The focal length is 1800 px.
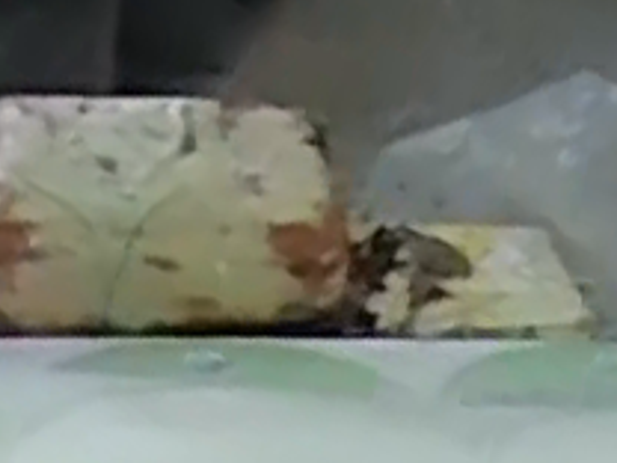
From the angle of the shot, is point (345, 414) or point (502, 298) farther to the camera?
point (502, 298)

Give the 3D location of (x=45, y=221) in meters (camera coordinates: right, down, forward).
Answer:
(-0.102, -0.004, 0.709)

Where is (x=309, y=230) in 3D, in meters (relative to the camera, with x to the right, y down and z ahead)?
(0.001, -0.001, 0.737)

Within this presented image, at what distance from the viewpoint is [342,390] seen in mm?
654

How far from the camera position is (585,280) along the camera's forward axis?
848 millimetres

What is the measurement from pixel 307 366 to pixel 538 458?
4.32 inches

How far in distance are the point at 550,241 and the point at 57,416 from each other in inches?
11.50

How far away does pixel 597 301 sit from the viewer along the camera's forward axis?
0.844 m

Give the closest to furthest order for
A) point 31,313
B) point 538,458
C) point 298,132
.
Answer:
point 538,458
point 31,313
point 298,132

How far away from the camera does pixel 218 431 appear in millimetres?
618

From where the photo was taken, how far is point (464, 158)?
3.103 feet

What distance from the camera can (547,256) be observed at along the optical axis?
82.5 cm

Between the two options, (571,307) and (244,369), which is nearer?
(244,369)

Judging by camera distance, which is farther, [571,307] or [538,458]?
[571,307]

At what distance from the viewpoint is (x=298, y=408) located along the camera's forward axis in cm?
63.3

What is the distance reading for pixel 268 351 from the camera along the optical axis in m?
0.699

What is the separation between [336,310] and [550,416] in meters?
0.136

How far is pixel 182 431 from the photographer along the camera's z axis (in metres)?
0.619

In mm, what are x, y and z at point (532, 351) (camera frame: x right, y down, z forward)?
(90, 49, 721)

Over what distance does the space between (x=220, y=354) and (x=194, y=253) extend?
0.171 ft

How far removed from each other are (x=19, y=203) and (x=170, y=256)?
62mm

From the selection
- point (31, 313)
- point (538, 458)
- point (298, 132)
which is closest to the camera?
point (538, 458)
